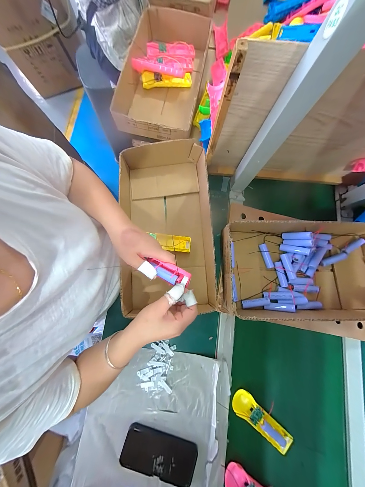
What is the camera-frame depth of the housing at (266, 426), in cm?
38.4
